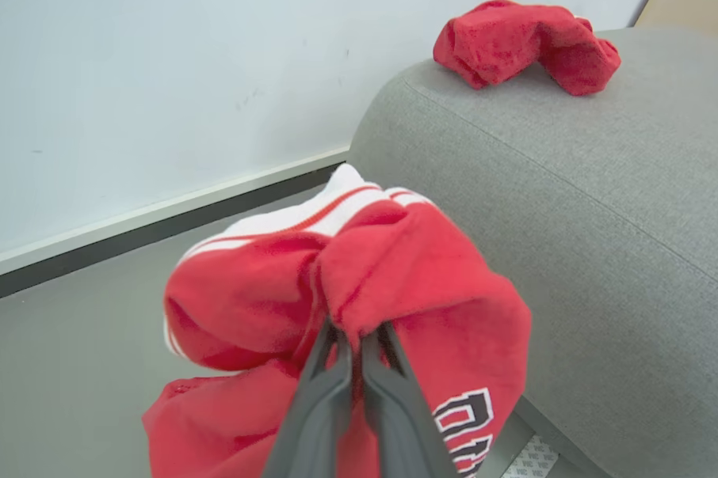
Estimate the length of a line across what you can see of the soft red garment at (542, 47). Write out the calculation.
Physical size ≈ 19.1 cm
Opposite edges: (436, 40), (617, 53)
Apparent size = √((617 - 436)² + (53 - 40)²) = 181 px
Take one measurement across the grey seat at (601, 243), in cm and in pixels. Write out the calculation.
Physical size ≈ 41.8 cm
Opposite edges: (601, 92), (601, 475)
Apparent size = 475 - 92 = 383 px
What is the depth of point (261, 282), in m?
0.102
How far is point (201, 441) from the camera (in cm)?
12.1
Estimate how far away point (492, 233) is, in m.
0.397
